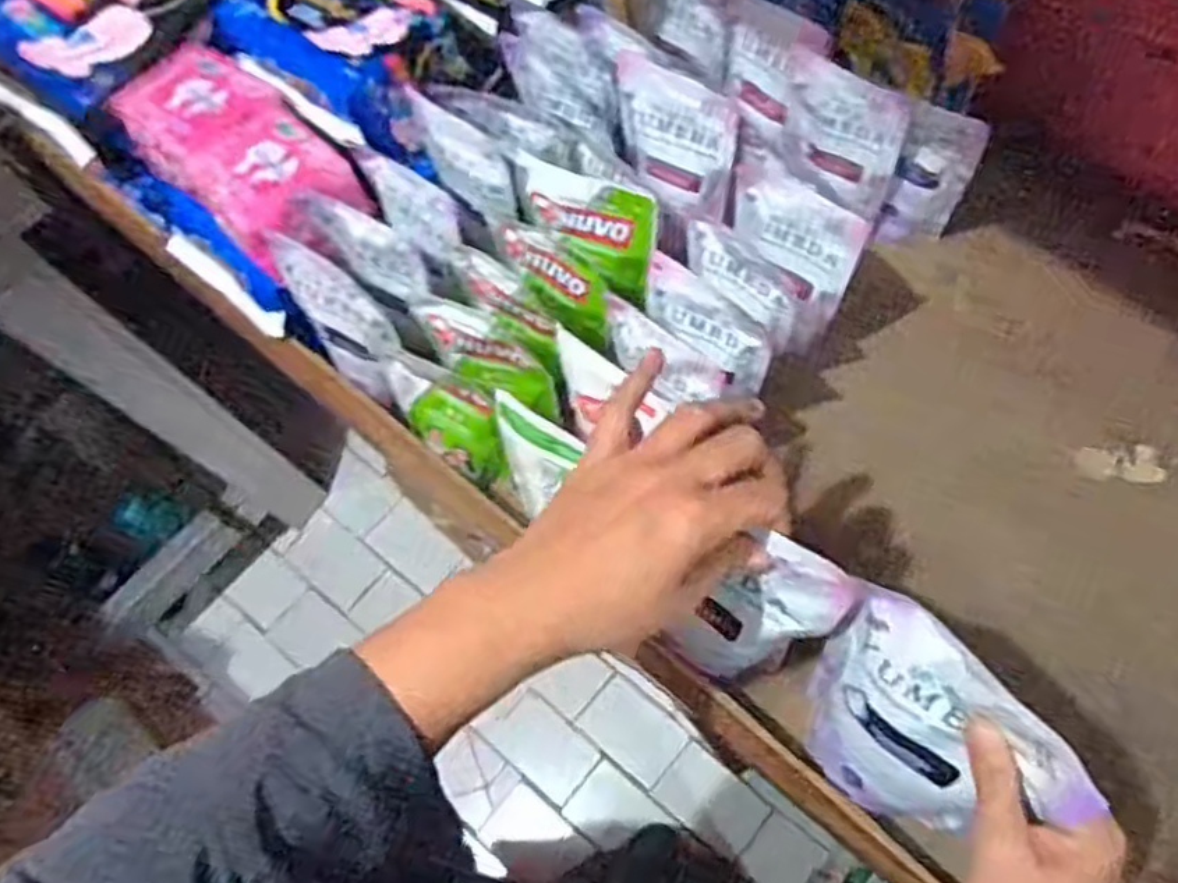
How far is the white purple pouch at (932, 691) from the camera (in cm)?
45.6
